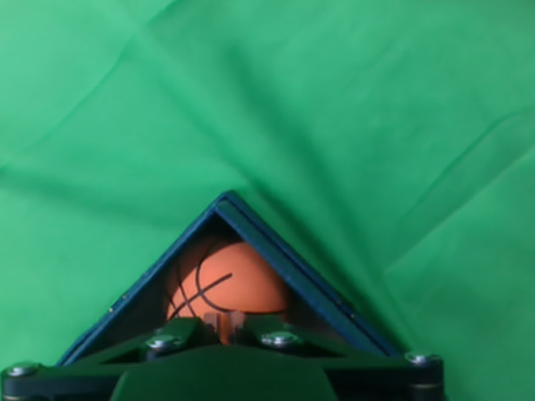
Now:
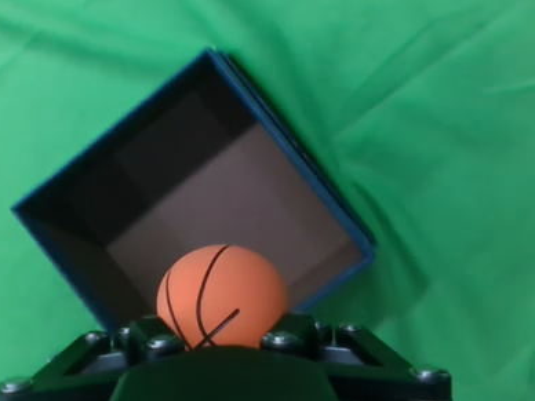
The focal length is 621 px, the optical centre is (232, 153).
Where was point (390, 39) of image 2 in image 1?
[447, 144]
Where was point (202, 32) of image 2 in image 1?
[213, 149]
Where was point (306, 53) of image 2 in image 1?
[344, 165]
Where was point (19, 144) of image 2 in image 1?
out of view
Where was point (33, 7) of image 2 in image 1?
[1, 127]
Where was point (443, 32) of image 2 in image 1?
[510, 133]
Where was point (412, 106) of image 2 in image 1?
[481, 225]
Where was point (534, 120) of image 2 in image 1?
out of view
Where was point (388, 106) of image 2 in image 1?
[451, 226]
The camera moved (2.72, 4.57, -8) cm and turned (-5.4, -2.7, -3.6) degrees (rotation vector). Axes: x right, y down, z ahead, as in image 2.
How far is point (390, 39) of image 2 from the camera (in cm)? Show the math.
Match in image 1: (447, 144)
Lens distortion: small
Without the rotation = (447, 144) rotated by (5.4, 2.7, 3.6) degrees = (483, 99)
Disparity in x = 483 - 390 = 93 px
Pixels from centre = 483 - 232 = 251 px
Depth = (focal length * move right - pixels from centre * move ahead) / disparity = (621 * 2.72 - 251 * (-8)) / 93 = (1689.12 - (-2008)) / 93 = 3697.12 / 93 = 39.8 cm
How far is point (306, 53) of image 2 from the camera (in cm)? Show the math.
Match in image 1: (344, 165)
Lens distortion: small
Without the rotation = (344, 165) rotated by (5.4, 2.7, 3.6) degrees = (376, 114)
Disparity in x = 376 - 306 = 70 px
Pixels from centre = 376 - 232 = 144 px
Depth = (focal length * move right - pixels from centre * move ahead) / disparity = (621 * 2.72 - 144 * (-8)) / 70 = (1689.12 - (-1152)) / 70 = 2841.12 / 70 = 40.6 cm
